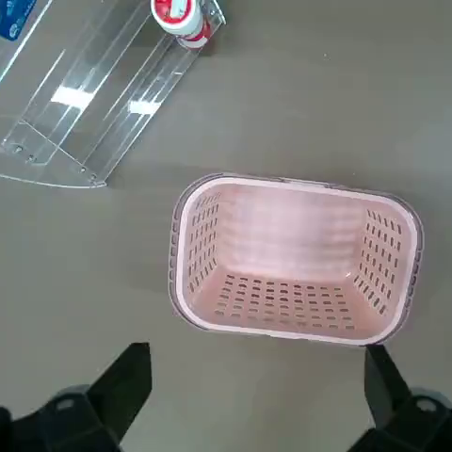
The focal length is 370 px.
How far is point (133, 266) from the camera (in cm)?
61.9
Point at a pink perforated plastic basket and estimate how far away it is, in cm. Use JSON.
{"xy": [295, 266], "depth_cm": 61.6}
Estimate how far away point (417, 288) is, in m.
0.64
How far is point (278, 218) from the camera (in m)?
0.60
